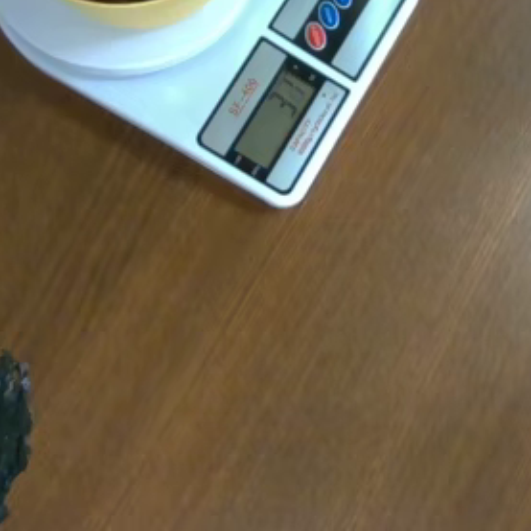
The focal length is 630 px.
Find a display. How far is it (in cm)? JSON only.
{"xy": [290, 96], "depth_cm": 33.0}
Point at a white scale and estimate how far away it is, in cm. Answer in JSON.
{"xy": [269, 62], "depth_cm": 33.1}
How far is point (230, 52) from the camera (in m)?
0.33
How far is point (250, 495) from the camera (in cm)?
30.5
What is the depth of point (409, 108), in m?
0.35
